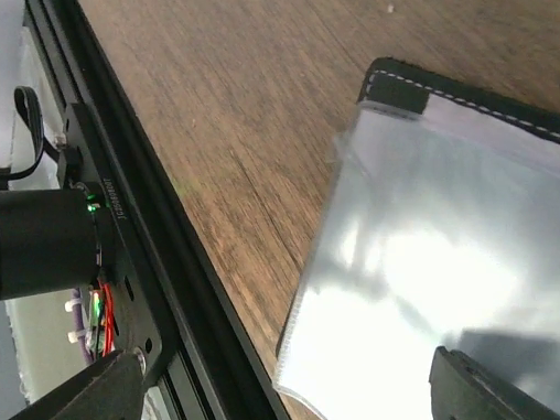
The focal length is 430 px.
Operator: Report the point-to-point distance between point <445, 192> and point <445, 321>.
[A] 0.029 metres
[B] 0.007 metres
[C] 0.004 metres
[D] 0.014 metres
Robot: [A]
Operator: I wonder if point <445, 192> is further away from the camera than point <39, 378>.
[A] No
[B] Yes
Robot: [A]
Operator: how far away is point <226, 375> from the camera in this shot
[A] 0.427 metres
[B] 0.090 metres
[C] 0.196 metres
Robot: [C]
Operator: Point <131, 266> and point <555, 294>: which is further from the camera?
[A] point <131, 266>
[B] point <555, 294>
Robot: [A]
Operator: Depth reading at point <445, 321>?
[A] 0.238 metres
[B] 0.151 metres
[C] 0.377 metres
[D] 0.095 metres
Robot: [D]
Operator: Could you estimate how far point <549, 252> is from the camera?
[A] 0.025 metres
[B] 0.044 metres
[C] 0.014 metres
[D] 0.078 metres
Robot: [D]
Operator: Between point <226, 375> and point <555, 294>, what's the distance?
[A] 0.153 metres
[B] 0.283 metres
Robot: [A]
